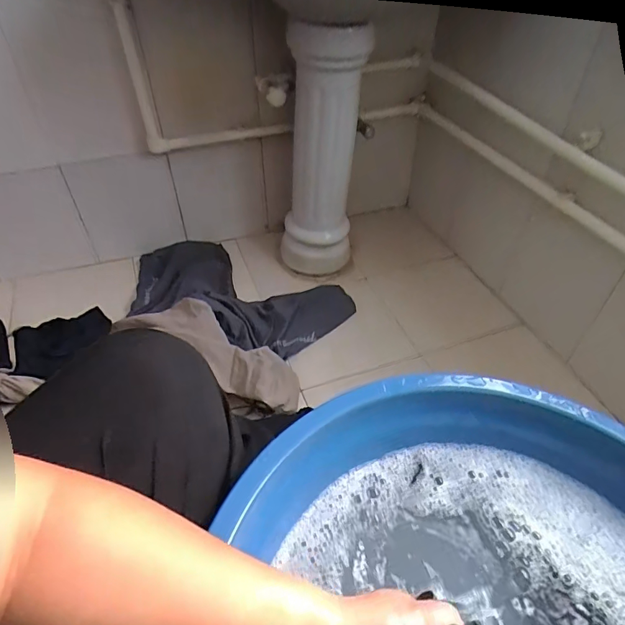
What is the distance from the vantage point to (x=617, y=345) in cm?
90.5

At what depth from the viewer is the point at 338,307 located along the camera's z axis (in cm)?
111.7

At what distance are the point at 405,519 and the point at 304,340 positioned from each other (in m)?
0.628

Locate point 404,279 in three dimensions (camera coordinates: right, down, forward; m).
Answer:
(0.266, -0.096, 1.291)

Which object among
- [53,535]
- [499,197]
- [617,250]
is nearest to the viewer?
[53,535]

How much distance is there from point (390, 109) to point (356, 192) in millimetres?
242

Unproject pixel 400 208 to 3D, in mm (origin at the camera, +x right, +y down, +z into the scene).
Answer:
(263, -312, 1340)

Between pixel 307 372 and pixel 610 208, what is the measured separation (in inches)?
27.58

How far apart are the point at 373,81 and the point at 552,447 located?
95.2 cm

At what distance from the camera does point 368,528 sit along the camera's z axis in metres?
0.434

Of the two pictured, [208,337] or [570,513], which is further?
[208,337]

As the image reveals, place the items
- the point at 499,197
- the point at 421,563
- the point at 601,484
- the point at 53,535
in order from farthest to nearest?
the point at 499,197
the point at 601,484
the point at 421,563
the point at 53,535

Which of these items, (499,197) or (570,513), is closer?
(570,513)

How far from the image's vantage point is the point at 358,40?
0.866m

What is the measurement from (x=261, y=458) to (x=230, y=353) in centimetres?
58.0

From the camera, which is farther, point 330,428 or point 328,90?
point 328,90

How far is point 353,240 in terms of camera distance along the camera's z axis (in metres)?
1.332

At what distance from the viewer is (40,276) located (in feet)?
4.193

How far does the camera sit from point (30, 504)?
264mm

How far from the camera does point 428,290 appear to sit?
1277mm

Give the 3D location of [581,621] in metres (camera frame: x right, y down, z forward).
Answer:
(0.231, 0.265, 0.384)

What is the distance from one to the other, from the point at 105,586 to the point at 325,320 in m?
0.850

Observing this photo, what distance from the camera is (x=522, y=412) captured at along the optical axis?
47.4cm
